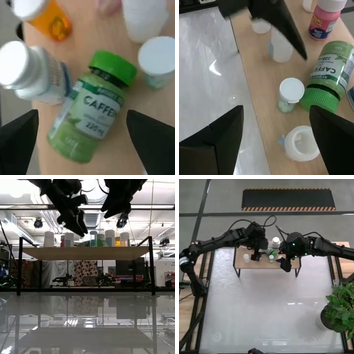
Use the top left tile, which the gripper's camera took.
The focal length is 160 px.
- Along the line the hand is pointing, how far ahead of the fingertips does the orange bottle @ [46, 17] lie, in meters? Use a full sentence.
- The axial distance from the jaws to the orange bottle @ [46, 17] is 0.091m.
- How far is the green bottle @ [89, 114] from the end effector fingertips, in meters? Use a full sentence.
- The gap from the gripper tips to the green bottle @ [89, 114] is around 0.020m.
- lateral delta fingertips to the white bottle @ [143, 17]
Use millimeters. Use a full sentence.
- With respect to the gripper tips, the lateral displacement of the white bottle @ [143, 17] is 49mm right.
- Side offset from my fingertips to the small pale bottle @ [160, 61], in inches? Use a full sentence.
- The lateral move that lines the hand up with the small pale bottle @ [160, 61] is 1.9in right.
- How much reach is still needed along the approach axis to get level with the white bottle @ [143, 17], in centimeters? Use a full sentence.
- Ignoring sideways offset, the white bottle @ [143, 17] is ahead of the fingertips along the gripper's axis by 4.1cm.
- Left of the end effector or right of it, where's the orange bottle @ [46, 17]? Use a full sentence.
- For alignment with the orange bottle @ [46, 17], the direction of travel is left.
